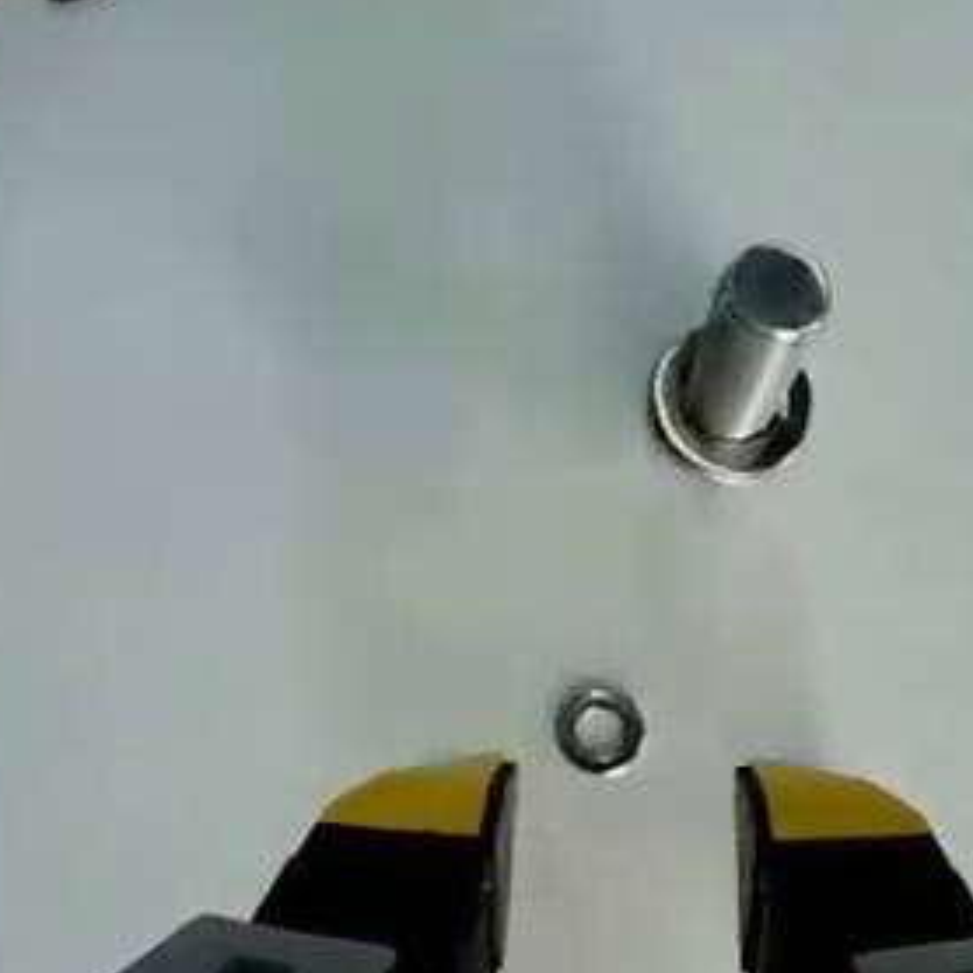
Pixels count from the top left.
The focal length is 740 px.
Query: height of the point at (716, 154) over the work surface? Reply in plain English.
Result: Measured up from the work surface, the point at (716, 154) is at 0.0 centimetres.
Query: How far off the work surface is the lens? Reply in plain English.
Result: The lens's height over the work surface is 17.0 centimetres.
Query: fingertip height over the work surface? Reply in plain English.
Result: The fingertips are 3.2 centimetres off the work surface.
